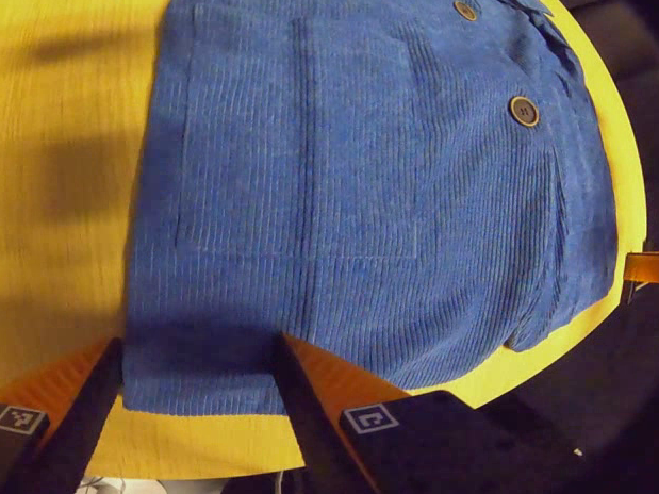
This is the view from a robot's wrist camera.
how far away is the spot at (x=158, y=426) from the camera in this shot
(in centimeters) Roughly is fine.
14 cm
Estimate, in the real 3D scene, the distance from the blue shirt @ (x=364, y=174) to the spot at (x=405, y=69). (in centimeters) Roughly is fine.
8 cm
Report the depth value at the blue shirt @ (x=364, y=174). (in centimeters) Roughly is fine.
16 cm
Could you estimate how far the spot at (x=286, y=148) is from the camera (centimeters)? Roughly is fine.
14 cm
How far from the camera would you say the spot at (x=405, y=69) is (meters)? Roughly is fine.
0.17 m
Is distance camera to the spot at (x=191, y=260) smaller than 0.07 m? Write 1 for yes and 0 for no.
0
